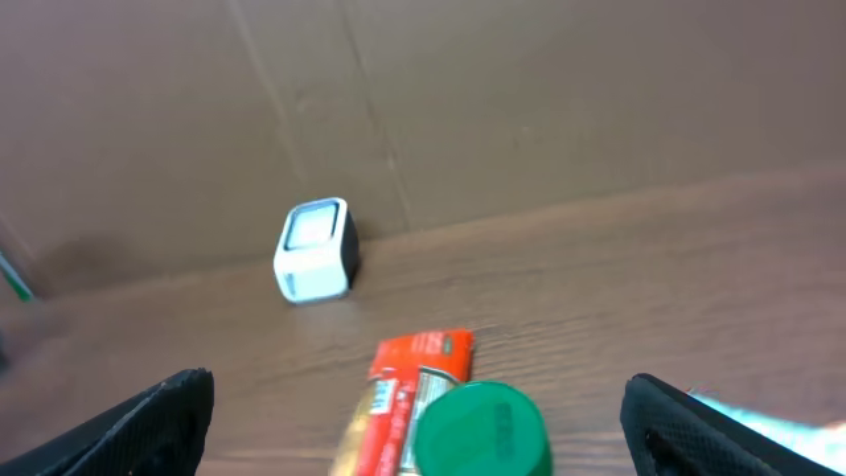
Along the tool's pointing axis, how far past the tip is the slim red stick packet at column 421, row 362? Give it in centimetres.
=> 18.2 centimetres
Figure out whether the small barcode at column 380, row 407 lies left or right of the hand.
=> left
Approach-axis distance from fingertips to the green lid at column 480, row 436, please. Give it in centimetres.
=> 7.1 centimetres
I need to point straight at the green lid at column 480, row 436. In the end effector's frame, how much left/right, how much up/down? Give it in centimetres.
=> right by 2.8 centimetres, down by 9.6 centimetres
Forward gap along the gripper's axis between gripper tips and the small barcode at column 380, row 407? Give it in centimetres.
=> 14.1 centimetres
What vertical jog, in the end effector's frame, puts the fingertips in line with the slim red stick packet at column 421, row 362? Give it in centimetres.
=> down by 14.9 centimetres
